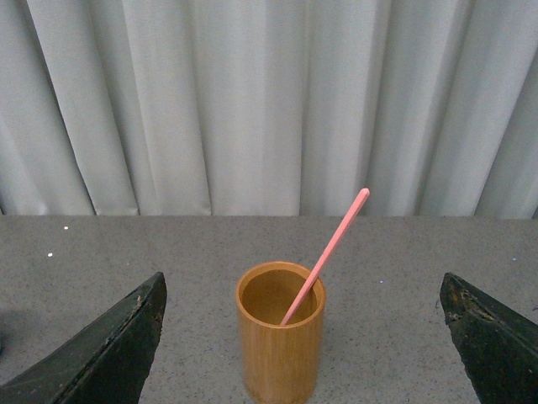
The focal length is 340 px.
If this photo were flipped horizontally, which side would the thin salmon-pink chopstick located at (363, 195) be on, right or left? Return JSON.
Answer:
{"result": "left"}
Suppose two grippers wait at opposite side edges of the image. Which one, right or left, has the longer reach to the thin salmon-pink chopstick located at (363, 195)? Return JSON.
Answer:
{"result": "left"}
